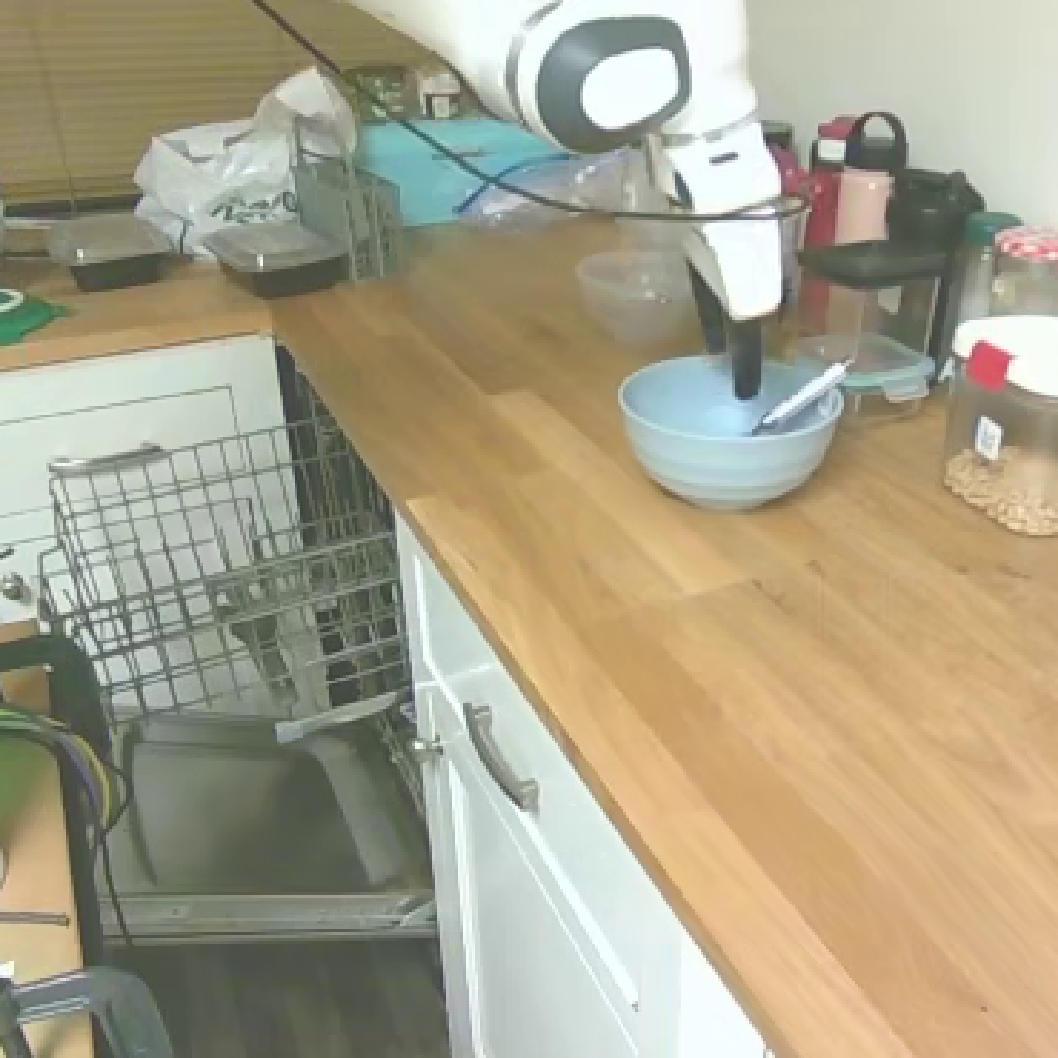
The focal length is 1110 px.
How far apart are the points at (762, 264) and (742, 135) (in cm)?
9.3
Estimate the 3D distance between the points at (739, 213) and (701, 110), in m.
0.075
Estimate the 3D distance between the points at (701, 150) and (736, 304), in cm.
11.1
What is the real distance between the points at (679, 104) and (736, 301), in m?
0.139
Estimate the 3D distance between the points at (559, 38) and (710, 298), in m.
0.293
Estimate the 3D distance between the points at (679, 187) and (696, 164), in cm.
2.0
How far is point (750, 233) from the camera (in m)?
0.776
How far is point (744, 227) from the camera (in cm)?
77.5
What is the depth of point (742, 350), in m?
0.872
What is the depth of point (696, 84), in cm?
75.9
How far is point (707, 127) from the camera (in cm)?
77.7
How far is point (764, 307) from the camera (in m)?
0.804
